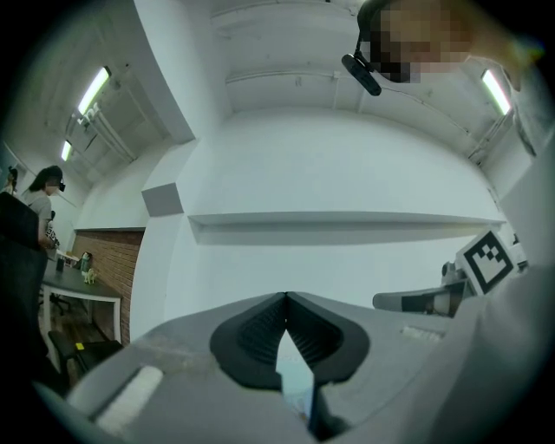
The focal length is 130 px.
Question: closer one? the surface at (331, 180) / the surface at (242, 109)
Answer: the surface at (331, 180)

Question: closer one? the surface at (336, 225) / the surface at (346, 198)
Answer: the surface at (346, 198)

Question: Distance of the surface at (336, 225) relative to the surface at (331, 180)?
Answer: 28.5 centimetres

Question: how far away is the surface at (179, 125) from the camera in this shot
Answer: 72.1 centimetres

